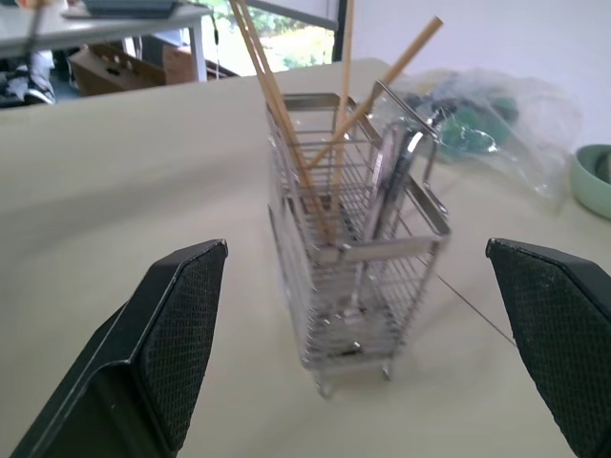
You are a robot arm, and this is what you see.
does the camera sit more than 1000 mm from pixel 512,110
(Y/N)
N
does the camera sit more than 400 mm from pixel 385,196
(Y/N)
N
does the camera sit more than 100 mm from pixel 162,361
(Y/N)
N
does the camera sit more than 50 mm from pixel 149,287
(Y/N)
Y
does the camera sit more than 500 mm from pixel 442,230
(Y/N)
N
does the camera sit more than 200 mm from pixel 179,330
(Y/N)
N
